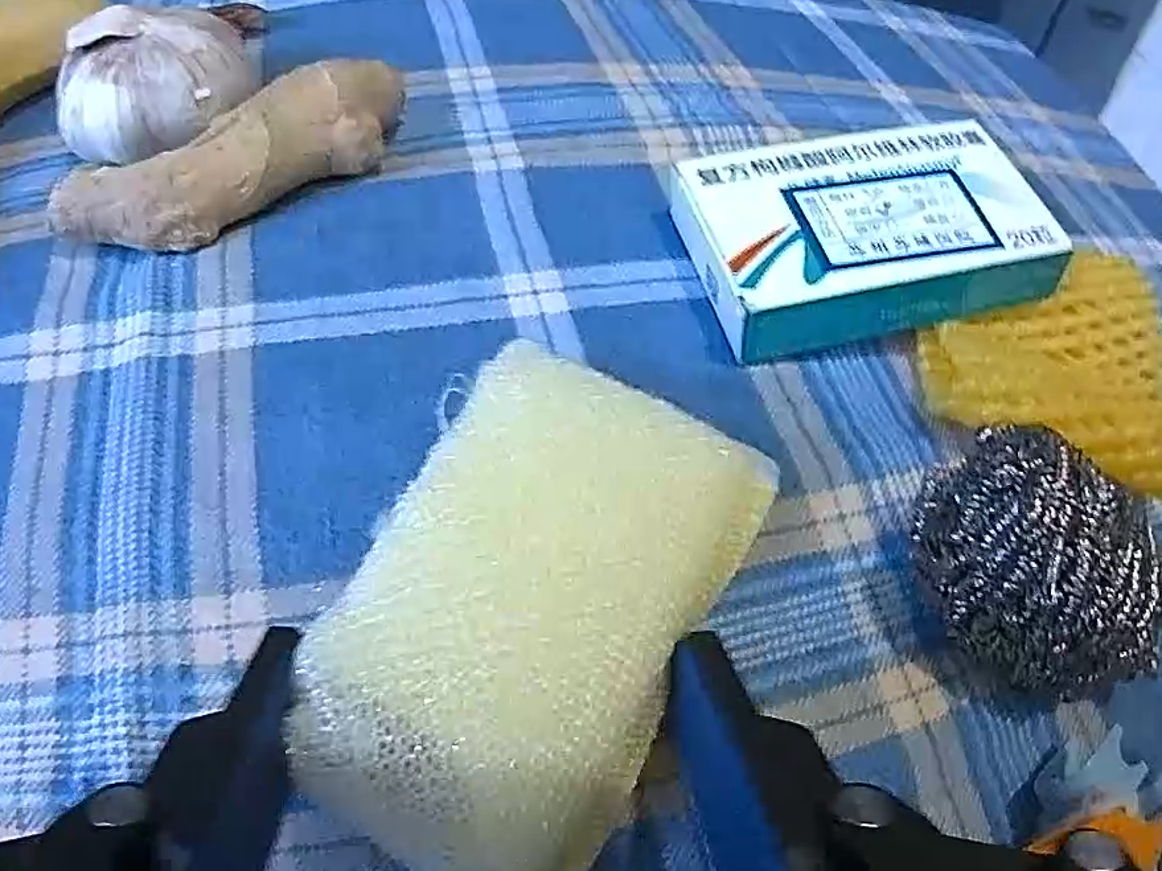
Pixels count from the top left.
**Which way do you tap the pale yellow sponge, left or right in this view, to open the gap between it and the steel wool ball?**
Left.

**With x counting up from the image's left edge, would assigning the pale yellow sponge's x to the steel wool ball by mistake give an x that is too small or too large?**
Too small.

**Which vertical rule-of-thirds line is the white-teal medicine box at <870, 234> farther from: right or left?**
Left.

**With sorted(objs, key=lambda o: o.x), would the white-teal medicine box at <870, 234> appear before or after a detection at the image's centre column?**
After.

